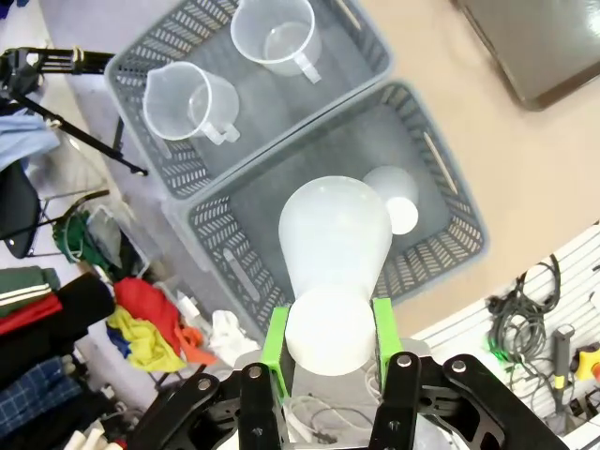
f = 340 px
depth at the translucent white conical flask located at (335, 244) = 18.2 centimetres.
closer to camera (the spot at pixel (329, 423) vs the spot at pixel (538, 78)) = The spot at pixel (538, 78).
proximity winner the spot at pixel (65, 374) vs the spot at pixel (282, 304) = The spot at pixel (282, 304).
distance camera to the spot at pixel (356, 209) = 21.3 centimetres.
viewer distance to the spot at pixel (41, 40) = 140.5 centimetres.
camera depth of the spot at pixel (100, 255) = 147.3 centimetres.
